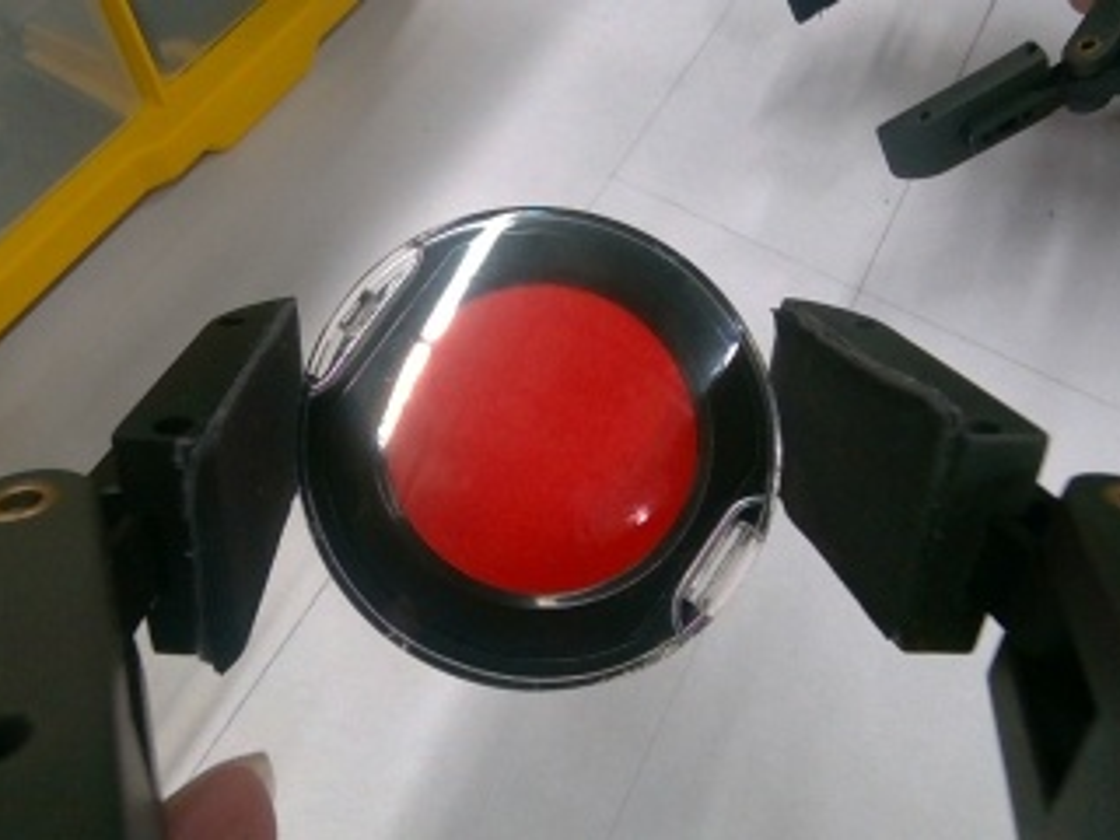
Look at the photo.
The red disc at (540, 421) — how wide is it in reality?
37mm
